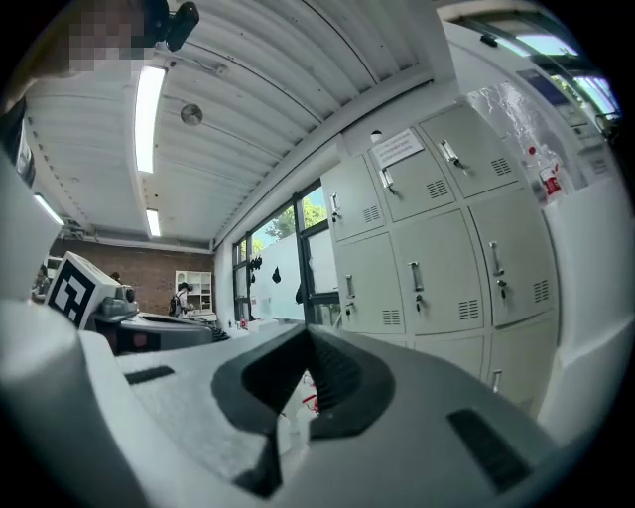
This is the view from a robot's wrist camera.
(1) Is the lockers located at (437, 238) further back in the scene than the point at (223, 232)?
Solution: nope
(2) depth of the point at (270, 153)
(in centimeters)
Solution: 170.1 cm
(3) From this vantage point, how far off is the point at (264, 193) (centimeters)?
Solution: 222.9 cm
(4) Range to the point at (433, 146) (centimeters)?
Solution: 44.3 cm
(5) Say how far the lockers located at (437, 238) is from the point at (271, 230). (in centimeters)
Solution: 253.8 cm
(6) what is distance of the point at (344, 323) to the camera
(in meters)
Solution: 0.676 m
